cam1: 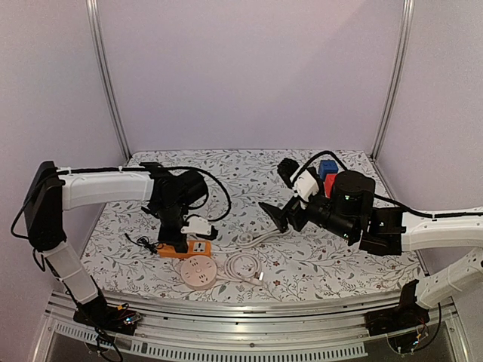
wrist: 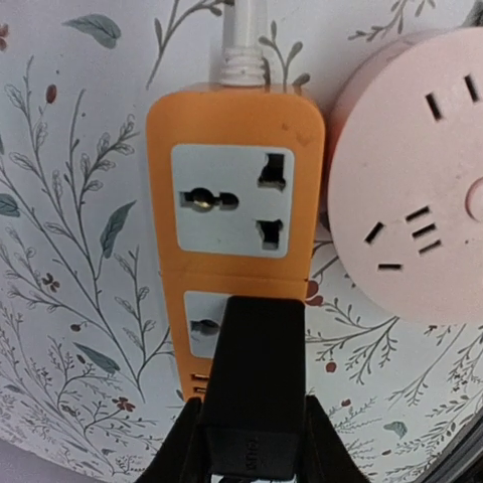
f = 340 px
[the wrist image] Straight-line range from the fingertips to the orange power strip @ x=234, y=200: 6.3 centimetres.
